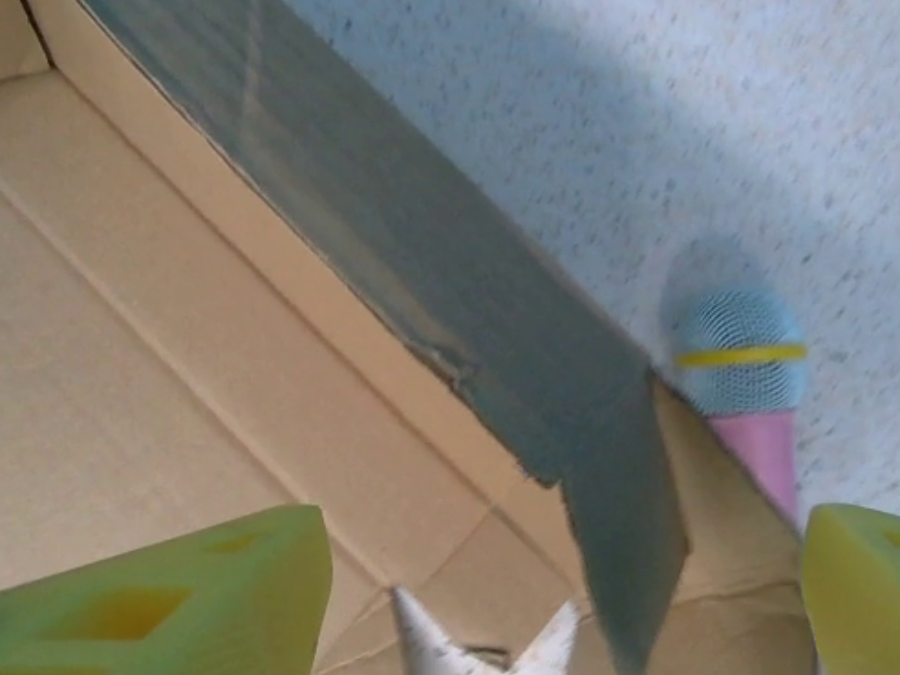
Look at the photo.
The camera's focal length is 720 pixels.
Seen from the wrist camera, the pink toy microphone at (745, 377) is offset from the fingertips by 0.070 m to the right.
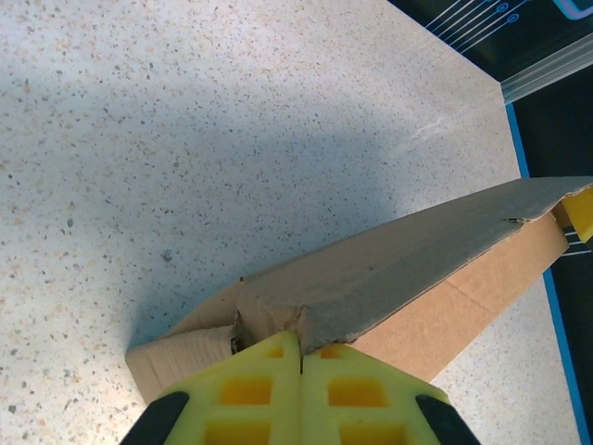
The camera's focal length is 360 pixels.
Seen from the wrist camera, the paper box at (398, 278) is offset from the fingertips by 0.033 m to the right.
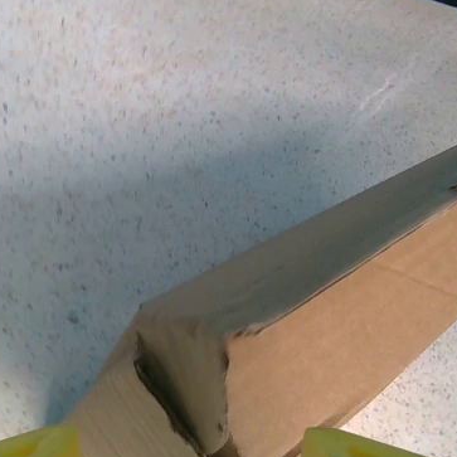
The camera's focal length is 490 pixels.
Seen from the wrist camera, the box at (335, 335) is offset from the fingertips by 0.044 m to the right.
